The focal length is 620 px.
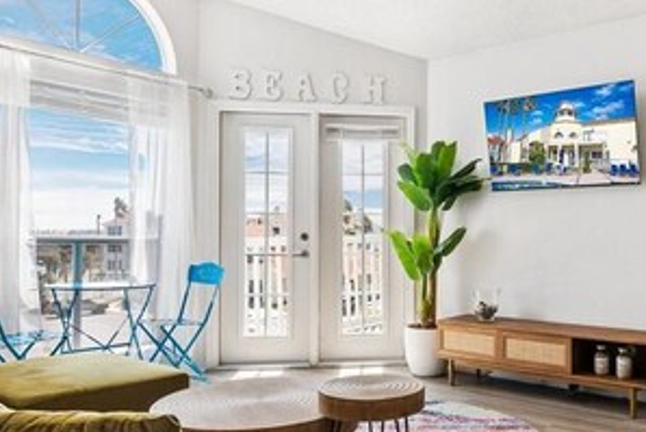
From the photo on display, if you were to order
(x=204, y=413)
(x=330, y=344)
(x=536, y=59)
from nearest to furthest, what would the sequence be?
(x=204, y=413) < (x=536, y=59) < (x=330, y=344)

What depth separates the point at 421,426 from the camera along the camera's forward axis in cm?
356

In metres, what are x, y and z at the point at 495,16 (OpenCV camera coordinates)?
(1.23, -1.41, 4.27)

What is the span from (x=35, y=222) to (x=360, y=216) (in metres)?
2.28

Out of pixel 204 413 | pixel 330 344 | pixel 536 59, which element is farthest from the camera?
pixel 330 344

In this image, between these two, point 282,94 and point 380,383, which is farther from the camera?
point 282,94

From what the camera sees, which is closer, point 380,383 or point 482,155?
point 380,383

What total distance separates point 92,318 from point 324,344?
170 centimetres

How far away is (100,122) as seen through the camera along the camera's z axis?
5.00 metres

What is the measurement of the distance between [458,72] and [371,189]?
1.22 meters

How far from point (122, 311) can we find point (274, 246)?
1202mm

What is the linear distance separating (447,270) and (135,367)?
103 inches

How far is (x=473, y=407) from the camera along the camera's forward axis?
12.7ft

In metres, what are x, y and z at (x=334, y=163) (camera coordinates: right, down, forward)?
(0.15, -0.43, 5.37)

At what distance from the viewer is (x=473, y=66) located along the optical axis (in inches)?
192

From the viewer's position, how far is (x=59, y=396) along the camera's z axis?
2.90 m

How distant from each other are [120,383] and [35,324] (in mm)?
1875

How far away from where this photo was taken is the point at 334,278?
5336 millimetres

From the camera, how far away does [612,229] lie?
3.93 metres

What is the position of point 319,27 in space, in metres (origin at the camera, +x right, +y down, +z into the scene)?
(0.03, -1.54, 5.29)

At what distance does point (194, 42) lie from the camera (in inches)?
214

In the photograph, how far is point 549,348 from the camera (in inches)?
152
